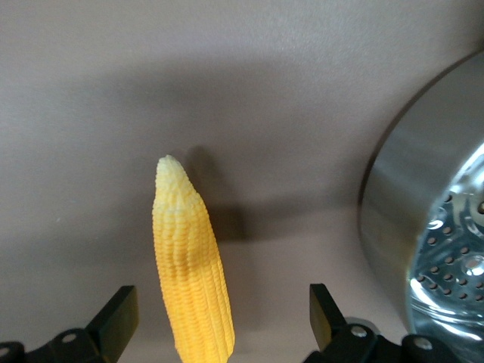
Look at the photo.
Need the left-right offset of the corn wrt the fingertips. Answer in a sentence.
I'd say 2.3 centimeters to the left.

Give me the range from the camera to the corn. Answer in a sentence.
I'd estimate 19.6 centimeters.

